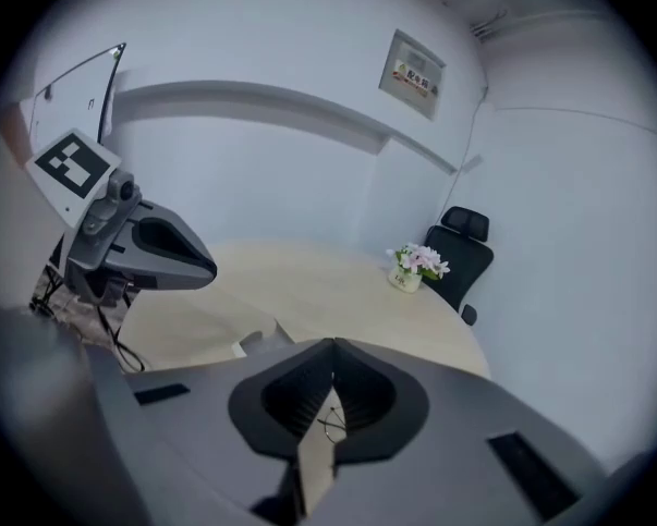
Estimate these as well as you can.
i need the depth for point (451, 335)
Answer in cm.
39.4 cm
Depth-wise, which is further back, point (483, 281) or point (282, 290)?
point (483, 281)
At what distance from the camera does point (258, 344) appear? Answer in cm.
27.3 cm
